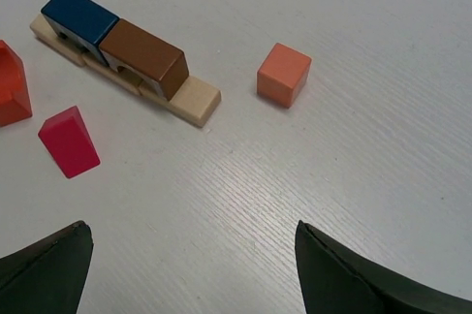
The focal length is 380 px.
The distance from the fingertips to the blue block at pixel (79,19) is 8.6 inches.
The remaining forward travel before the fingers are even with the red-orange block at pixel (282,73) is 6.2 inches.
From the fingertips, the distance to the red block at pixel (65,136) comes to 7.0 inches.
With the gripper as reference, the red-orange block at pixel (282,73) sits to the right.
